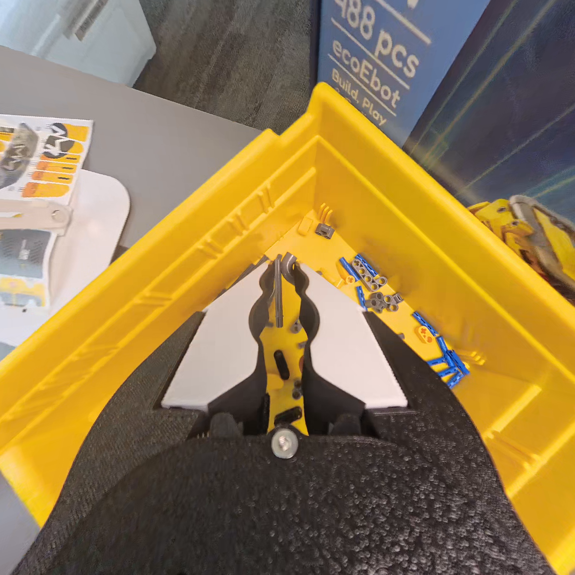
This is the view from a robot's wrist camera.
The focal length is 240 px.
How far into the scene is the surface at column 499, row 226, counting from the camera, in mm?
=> 102
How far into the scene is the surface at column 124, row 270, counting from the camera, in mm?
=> 113
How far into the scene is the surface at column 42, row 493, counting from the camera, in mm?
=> 153
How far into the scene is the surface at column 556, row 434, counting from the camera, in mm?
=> 120
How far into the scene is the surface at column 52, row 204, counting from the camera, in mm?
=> 197
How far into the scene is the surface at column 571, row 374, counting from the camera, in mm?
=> 119
